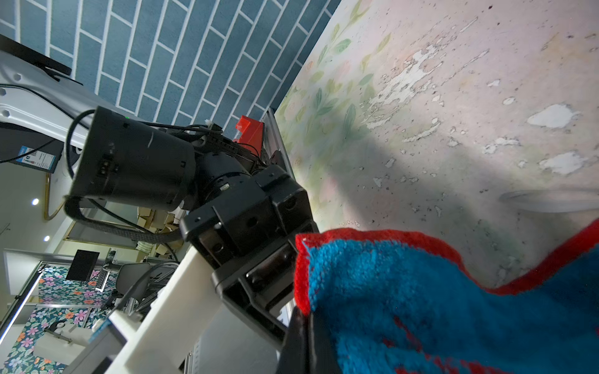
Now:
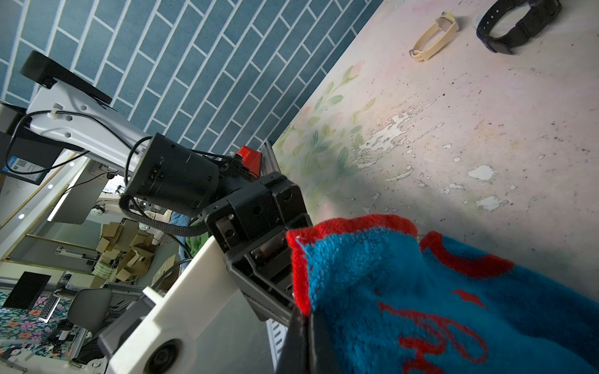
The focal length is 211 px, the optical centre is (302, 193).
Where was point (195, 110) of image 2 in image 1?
[186, 79]
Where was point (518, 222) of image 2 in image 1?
out of view
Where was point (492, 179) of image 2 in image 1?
[571, 126]
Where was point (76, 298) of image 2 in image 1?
[120, 272]
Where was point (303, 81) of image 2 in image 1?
[305, 29]
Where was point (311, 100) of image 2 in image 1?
[314, 52]
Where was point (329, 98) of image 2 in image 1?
[335, 46]
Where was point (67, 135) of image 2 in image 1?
[5, 113]
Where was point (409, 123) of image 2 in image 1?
[436, 60]
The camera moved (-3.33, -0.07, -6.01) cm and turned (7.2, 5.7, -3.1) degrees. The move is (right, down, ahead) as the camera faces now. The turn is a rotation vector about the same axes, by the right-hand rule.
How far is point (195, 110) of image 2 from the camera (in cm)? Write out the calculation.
Same point in image 1: (186, 79)
Lens distortion: small, but non-square pixels can throw off triangulation
Depth ≈ 59.5 cm
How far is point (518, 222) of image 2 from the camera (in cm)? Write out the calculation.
Same point in image 1: out of view, so can't triangulate
Depth ≈ 20.1 cm
